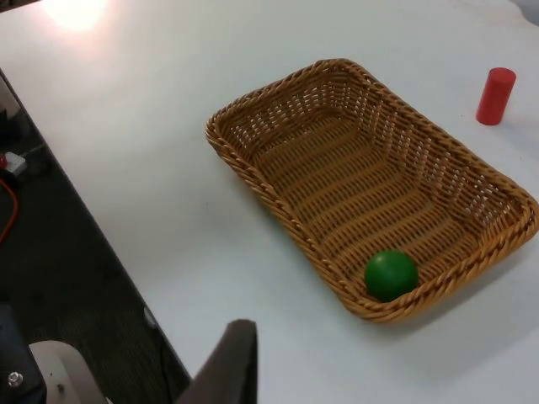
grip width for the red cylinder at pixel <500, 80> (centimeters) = 2.7
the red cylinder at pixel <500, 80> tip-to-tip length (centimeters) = 6.4
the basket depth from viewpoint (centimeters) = 54.0
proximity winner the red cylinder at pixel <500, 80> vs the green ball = green ball
